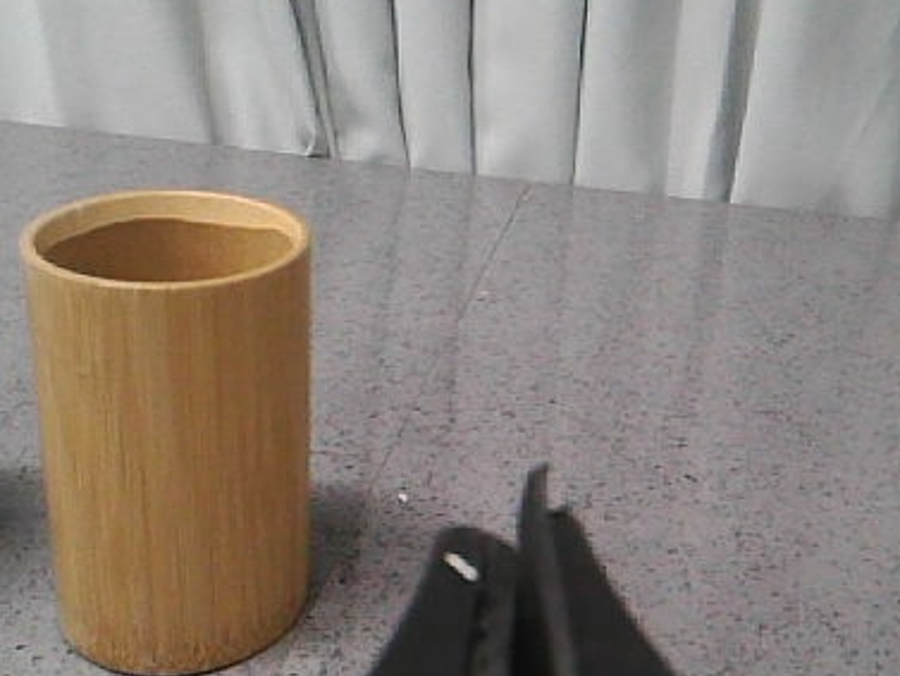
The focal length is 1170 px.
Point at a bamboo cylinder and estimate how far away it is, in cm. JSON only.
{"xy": [170, 295], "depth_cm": 31.3}
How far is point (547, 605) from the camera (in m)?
0.094
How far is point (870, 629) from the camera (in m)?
0.400
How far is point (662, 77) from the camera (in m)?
0.792
